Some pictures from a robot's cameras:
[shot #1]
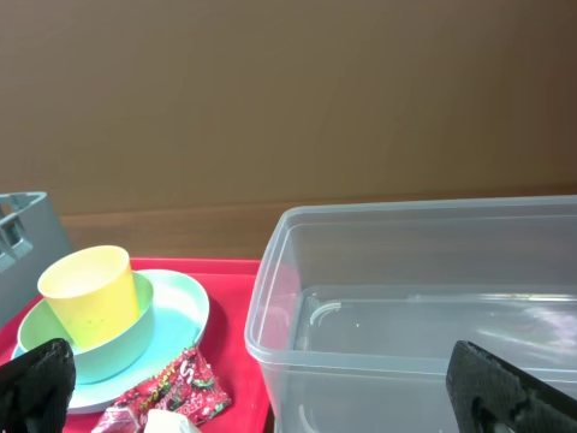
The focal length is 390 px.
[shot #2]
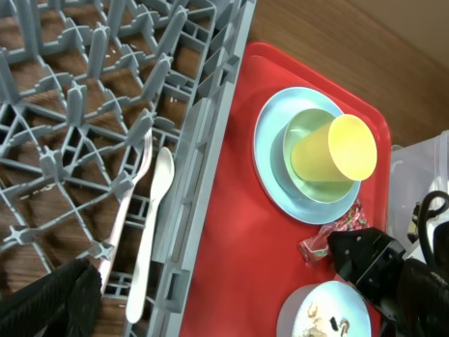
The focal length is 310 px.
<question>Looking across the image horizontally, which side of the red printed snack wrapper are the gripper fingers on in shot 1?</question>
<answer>Right</answer>
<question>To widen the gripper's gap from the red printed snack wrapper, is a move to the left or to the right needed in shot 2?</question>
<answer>Left</answer>
